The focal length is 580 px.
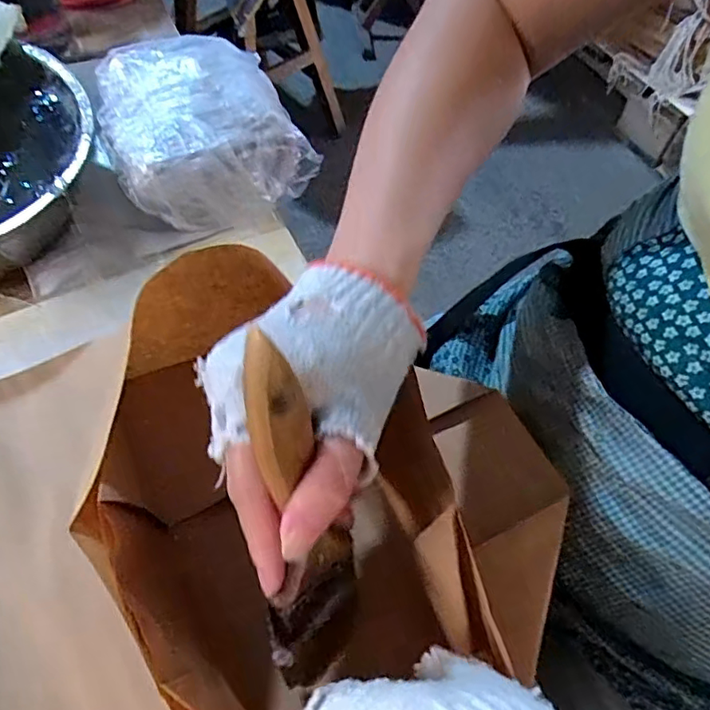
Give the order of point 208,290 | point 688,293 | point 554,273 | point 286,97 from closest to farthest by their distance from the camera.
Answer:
point 688,293
point 208,290
point 554,273
point 286,97

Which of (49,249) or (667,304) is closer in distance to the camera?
(667,304)

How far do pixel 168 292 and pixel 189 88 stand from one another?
19.3 centimetres

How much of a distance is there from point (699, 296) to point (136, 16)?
0.606 metres

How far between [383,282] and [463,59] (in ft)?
0.438

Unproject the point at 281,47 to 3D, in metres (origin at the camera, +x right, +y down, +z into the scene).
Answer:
(-0.158, -0.654, 1.271)

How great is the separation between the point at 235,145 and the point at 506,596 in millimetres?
325

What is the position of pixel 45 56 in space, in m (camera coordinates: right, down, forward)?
(-0.224, -0.215, 0.428)

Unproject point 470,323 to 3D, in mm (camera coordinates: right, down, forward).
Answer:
(91, -24, 462)

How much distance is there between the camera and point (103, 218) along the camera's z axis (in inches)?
16.95

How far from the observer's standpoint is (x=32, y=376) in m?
0.364

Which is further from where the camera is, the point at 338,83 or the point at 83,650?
the point at 338,83

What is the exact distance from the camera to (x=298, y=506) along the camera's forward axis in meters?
0.210

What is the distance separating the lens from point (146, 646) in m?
0.209

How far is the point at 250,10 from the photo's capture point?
3.437 ft

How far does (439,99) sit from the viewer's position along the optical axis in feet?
0.962

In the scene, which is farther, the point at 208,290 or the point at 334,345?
the point at 208,290

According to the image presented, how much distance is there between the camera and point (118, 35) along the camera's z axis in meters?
0.593

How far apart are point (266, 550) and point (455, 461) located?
5.95 inches

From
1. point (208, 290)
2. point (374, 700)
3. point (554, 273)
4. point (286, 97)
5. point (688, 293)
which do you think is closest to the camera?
point (374, 700)

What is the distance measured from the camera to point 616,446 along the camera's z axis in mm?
299

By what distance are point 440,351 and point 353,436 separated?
0.252 metres

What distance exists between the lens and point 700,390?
267 mm
